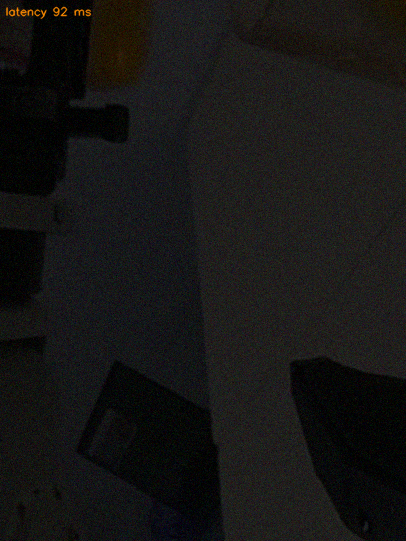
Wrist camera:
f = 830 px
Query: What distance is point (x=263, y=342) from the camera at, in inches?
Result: 25.3 inches
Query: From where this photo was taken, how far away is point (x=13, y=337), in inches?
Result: 9.8 inches
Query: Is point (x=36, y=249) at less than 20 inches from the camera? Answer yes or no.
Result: Yes
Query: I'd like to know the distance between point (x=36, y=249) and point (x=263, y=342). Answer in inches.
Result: 15.9 inches
